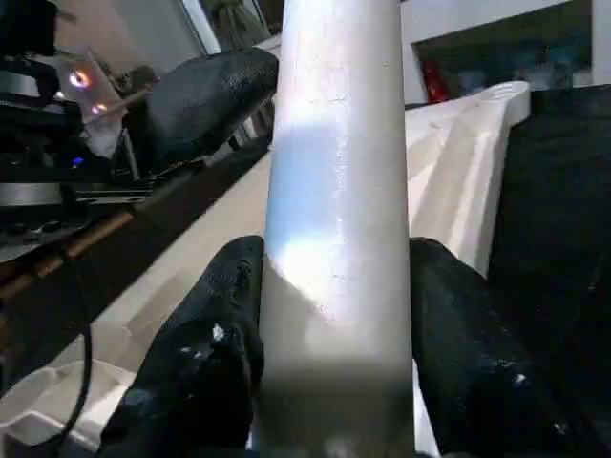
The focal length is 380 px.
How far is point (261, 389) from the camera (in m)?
0.085
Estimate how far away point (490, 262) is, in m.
0.322
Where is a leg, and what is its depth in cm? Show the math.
Position in the image: (334, 142)
Endpoints: (265, 230), (407, 227)
Size in the image = sqrt((407 - 265)^2 + (230 - 227)^2) = 142 px
Actual size: about 3.6 cm
Depth = focal length * actual size / size in the image = 380 * 3.6 / 142 = 9.6 cm
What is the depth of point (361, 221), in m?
0.088
